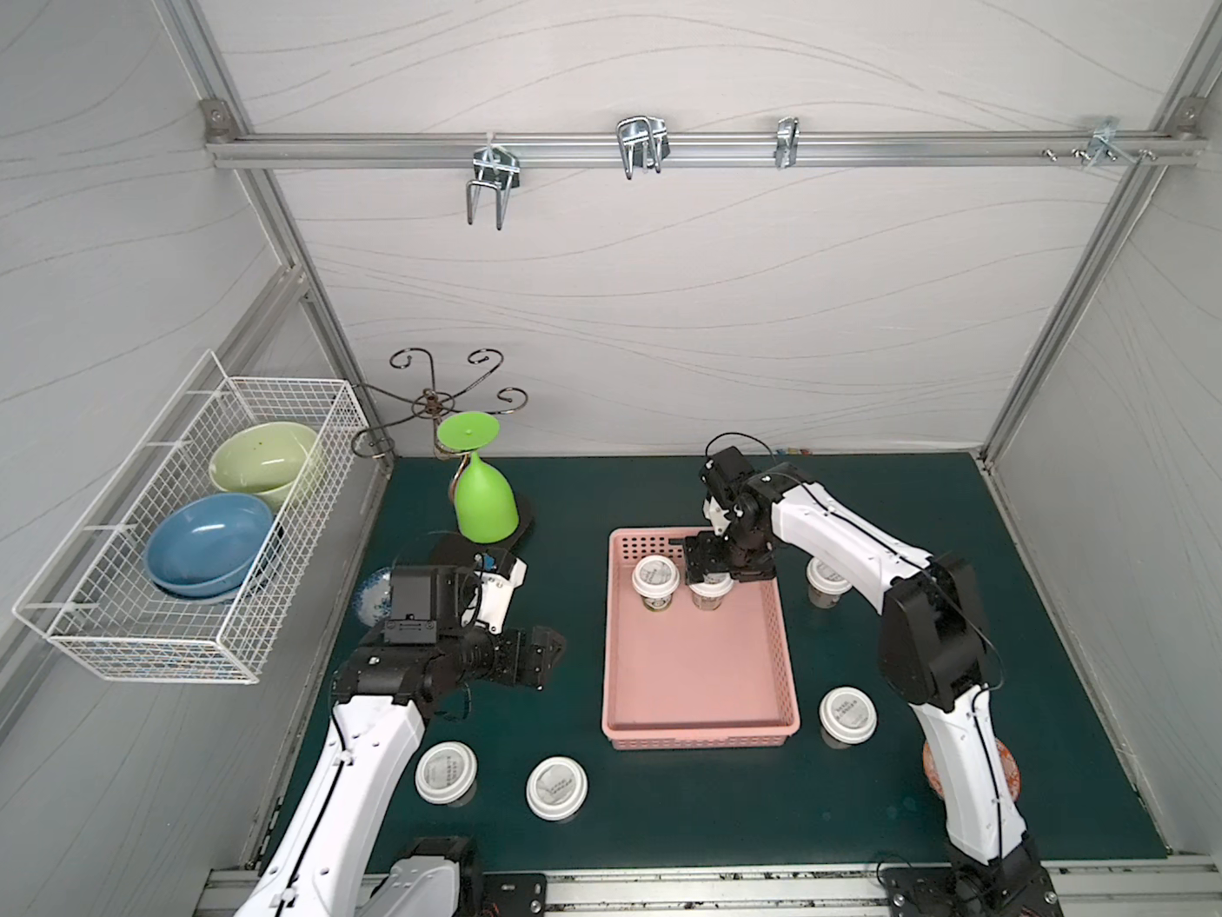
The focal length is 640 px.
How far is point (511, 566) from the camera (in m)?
0.735
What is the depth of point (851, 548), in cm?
64.3
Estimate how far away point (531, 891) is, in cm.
75.5
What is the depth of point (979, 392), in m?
1.178
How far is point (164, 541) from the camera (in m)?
0.638
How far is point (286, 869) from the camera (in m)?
0.420
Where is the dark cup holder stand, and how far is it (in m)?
(431, 403), 0.851 m
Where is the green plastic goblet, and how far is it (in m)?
(485, 507), 0.854 m
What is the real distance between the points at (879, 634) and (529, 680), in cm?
37.8
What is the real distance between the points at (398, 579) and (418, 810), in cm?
34.3
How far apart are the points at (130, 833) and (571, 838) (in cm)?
46.7
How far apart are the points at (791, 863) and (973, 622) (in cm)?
40.2
